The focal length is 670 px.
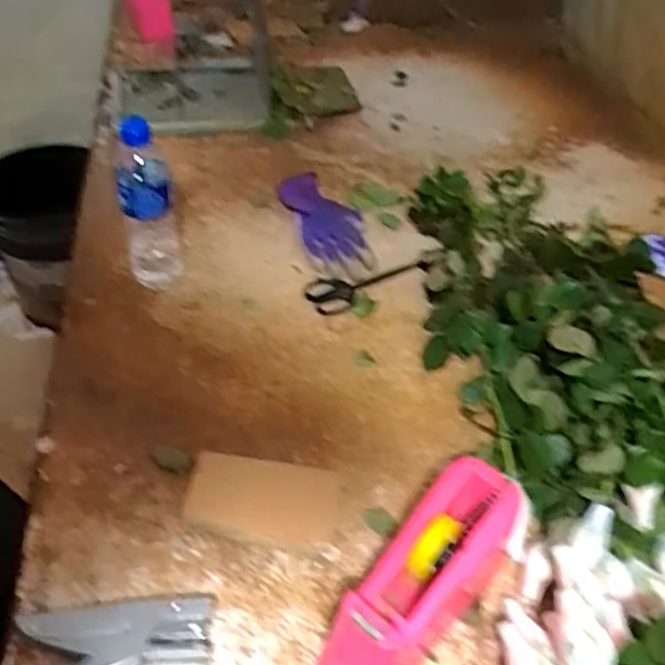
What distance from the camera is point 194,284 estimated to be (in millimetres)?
814

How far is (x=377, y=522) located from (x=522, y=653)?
17.6cm

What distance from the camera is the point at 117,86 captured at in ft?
3.443

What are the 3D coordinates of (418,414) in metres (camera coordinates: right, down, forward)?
(0.095, 0.090, 0.744)

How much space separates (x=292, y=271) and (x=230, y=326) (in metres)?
0.134

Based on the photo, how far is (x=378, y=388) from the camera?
765 mm

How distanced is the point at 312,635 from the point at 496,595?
0.550 ft

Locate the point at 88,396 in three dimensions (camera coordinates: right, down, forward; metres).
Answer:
(-0.259, 0.068, 0.715)

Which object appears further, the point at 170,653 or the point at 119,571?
the point at 119,571

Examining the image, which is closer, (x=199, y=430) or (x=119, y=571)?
(x=119, y=571)

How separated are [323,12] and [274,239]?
2.635 feet

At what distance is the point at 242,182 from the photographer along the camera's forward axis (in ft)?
3.163

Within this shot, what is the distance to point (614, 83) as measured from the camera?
156.3cm

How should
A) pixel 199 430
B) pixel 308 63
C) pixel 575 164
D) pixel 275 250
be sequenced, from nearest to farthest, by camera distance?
pixel 199 430, pixel 275 250, pixel 575 164, pixel 308 63

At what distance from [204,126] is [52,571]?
26.39 inches

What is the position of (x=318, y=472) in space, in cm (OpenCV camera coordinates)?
(-1.4, 13.6, 65.5)

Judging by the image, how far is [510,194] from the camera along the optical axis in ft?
3.372

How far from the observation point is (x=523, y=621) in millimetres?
569

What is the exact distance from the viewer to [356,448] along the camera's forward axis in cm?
69.9

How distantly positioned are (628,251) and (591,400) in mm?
268

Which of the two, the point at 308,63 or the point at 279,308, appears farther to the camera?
the point at 308,63

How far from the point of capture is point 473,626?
58.3cm

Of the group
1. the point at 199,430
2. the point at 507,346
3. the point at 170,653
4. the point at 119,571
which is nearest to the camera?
the point at 170,653
